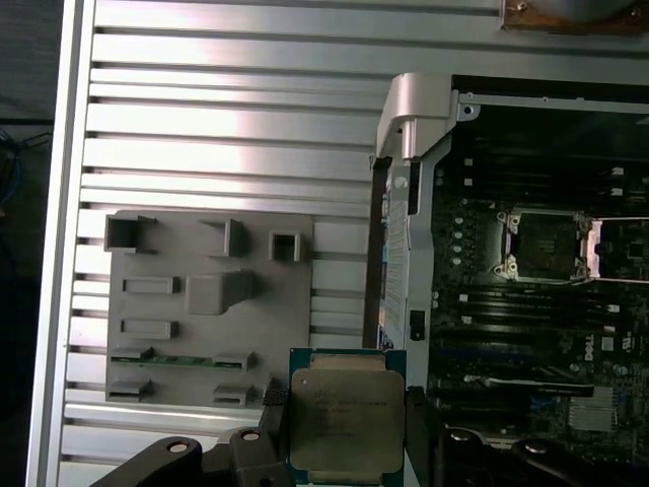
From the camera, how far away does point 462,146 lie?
38.9 centimetres

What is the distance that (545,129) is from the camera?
31.9 cm

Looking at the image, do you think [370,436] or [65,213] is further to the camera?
[65,213]

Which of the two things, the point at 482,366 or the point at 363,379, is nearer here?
the point at 363,379

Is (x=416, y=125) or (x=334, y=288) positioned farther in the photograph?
(x=334, y=288)

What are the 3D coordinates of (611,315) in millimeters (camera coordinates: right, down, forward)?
(293, 68, 403)

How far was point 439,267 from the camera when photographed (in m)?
0.410

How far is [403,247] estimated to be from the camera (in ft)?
0.940

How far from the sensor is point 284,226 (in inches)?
17.05

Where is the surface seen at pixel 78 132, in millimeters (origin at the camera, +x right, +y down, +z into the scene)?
(-275, -130, 449)

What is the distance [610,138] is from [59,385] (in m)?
0.595

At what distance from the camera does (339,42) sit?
1.460 feet

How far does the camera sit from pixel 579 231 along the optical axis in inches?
15.94

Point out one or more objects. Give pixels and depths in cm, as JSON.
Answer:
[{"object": "cpu", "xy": [348, 424], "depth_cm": 14.9}, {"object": "grey fixture plate", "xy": [208, 304], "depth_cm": 29.1}, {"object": "case", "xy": [416, 112], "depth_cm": 26.6}]

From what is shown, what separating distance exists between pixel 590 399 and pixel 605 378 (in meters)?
0.028

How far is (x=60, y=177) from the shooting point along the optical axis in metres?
0.447

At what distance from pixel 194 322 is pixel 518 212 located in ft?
1.173

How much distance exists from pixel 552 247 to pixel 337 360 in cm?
34.0
